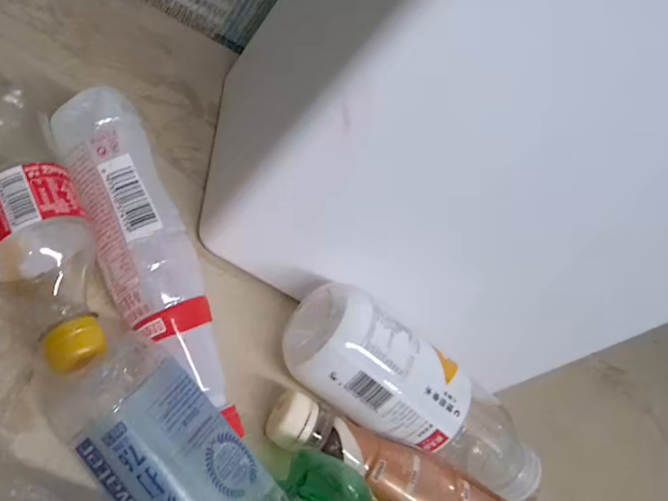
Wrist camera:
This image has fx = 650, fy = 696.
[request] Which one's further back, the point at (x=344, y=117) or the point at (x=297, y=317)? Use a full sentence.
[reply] Between the point at (x=297, y=317) and the point at (x=344, y=117), the one that lies farther from the camera is the point at (x=297, y=317).
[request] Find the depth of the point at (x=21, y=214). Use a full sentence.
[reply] Measured from the camera, the point at (x=21, y=214) is 28.5 cm away.
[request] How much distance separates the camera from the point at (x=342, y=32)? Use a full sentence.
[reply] The distance between the camera and the point at (x=342, y=32) comes out to 37.6 cm.
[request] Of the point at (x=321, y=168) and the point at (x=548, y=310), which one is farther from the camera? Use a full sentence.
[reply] Of the point at (x=548, y=310) and the point at (x=321, y=168), the one with the larger depth is the point at (x=548, y=310).
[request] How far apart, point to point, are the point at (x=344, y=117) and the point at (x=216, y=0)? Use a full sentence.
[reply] The point at (x=344, y=117) and the point at (x=216, y=0) are 29.1 cm apart.
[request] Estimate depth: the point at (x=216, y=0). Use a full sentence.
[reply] Looking through the camera, the point at (x=216, y=0) is about 58.8 cm away.
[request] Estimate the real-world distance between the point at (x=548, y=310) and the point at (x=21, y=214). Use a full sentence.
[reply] The direct distance between the point at (x=548, y=310) and the point at (x=21, y=214) works out to 33.0 cm.
